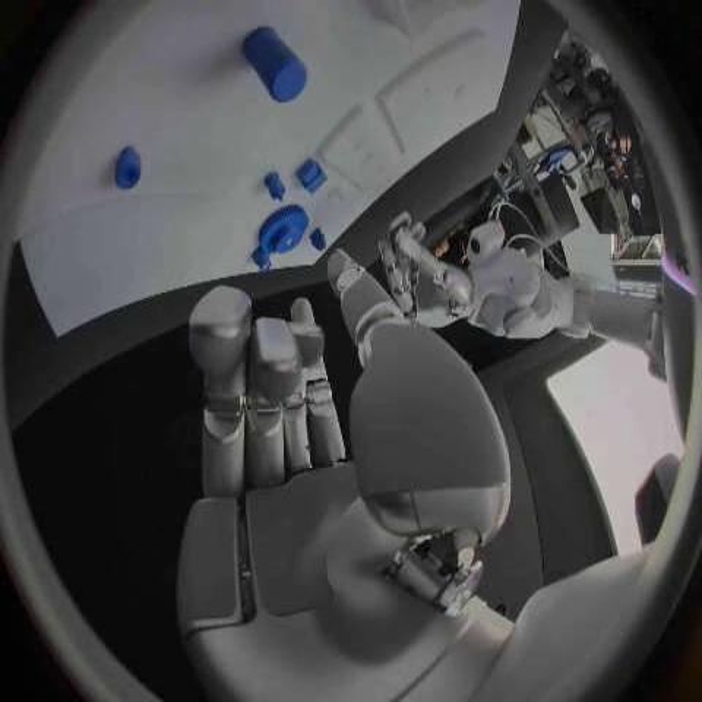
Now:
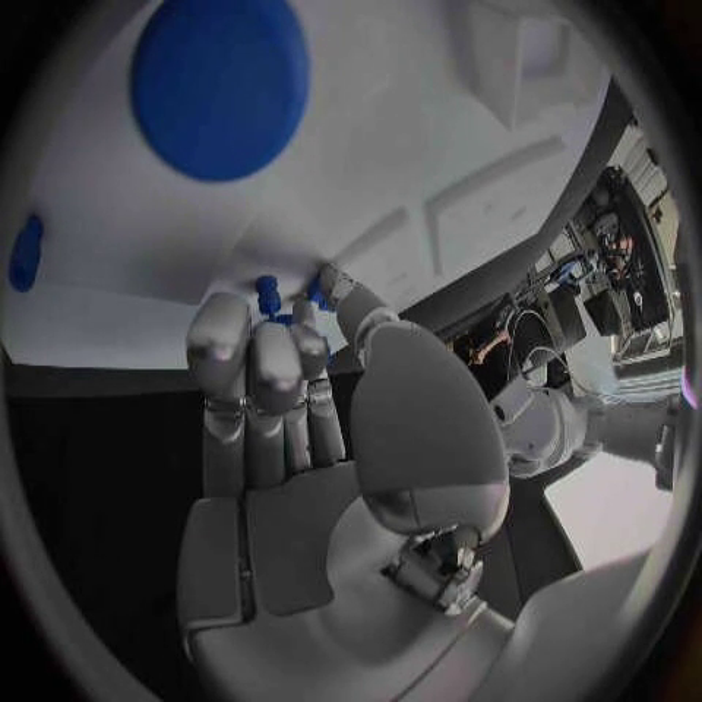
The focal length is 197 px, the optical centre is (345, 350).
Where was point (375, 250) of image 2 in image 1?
[343, 138]
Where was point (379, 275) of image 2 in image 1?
[351, 158]
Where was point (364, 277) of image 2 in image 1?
[340, 160]
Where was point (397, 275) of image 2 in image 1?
[366, 157]
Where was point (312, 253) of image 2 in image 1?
[299, 150]
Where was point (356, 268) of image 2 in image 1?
[332, 154]
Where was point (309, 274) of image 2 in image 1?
[298, 167]
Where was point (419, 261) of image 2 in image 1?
[381, 142]
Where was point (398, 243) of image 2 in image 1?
[359, 129]
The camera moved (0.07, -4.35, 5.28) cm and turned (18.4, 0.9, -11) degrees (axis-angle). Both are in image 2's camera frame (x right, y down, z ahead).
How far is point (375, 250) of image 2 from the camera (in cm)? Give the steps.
Same point in image 1: (343, 138)
Lens distortion: too large to triangulate
Depth ≈ 11.2 cm
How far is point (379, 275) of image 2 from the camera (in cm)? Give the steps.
Same point in image 1: (351, 158)
Lens distortion: too large to triangulate
Depth ≈ 14.1 cm
